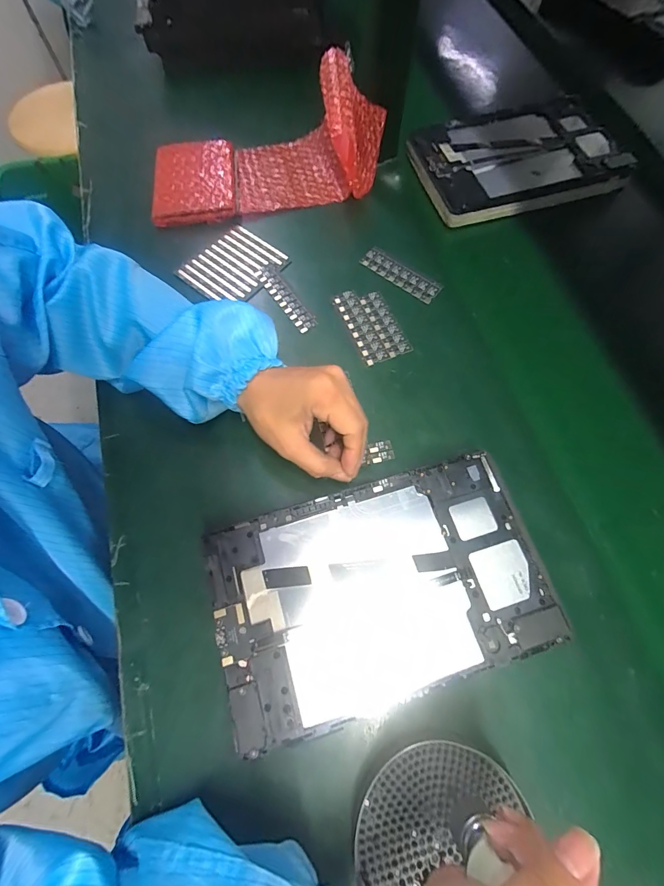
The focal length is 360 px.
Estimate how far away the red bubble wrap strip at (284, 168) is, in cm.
41.9
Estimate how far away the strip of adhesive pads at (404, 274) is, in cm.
40.6
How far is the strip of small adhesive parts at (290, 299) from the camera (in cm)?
39.5
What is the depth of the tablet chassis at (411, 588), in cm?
27.3
